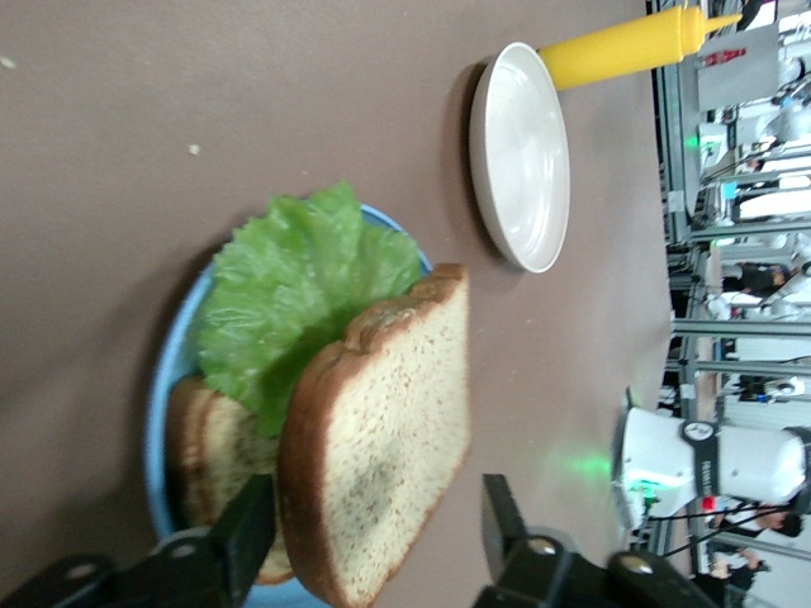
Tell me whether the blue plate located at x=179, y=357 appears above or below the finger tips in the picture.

Above

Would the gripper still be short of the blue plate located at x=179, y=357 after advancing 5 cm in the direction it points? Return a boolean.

False

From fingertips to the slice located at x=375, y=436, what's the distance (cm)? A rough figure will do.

2

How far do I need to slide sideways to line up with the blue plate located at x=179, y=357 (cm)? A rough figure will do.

left 8

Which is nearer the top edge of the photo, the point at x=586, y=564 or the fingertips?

The fingertips

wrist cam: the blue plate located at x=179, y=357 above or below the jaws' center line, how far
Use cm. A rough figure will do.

up 4

